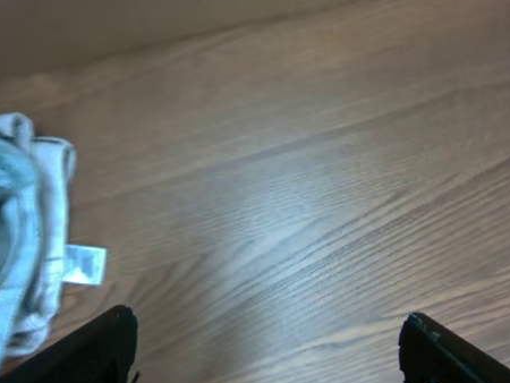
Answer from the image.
Prompt: Suppose the small white tag at pixel 84,267 stays put and the gripper edges left from the camera's view. Does the gap between them shrink?
Response: yes

Prompt: If this photo were mirrored horizontally, on which side of the small white tag at pixel 84,267 would the gripper appear, left or right?
Response: left

